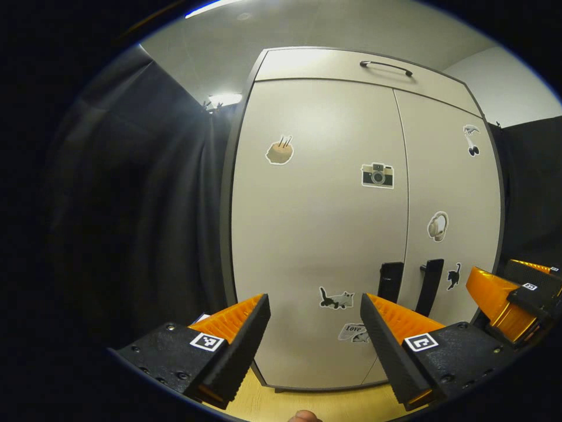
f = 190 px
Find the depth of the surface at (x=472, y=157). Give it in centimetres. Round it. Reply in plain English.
The surface at (x=472, y=157) appears at a camera distance of 19 centimetres.
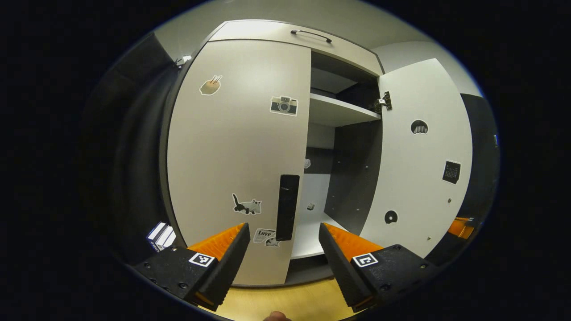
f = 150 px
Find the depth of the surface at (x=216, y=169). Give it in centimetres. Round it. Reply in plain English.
The surface at (x=216, y=169) appears at a camera distance of 22 centimetres.
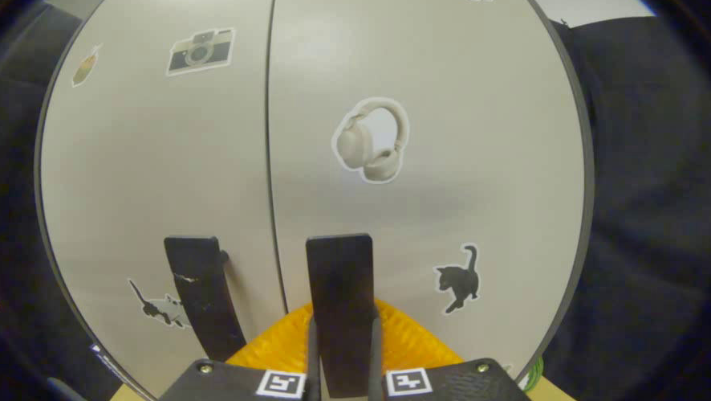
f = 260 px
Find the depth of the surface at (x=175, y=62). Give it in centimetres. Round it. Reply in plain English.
The surface at (x=175, y=62) appears at a camera distance of 11 centimetres.
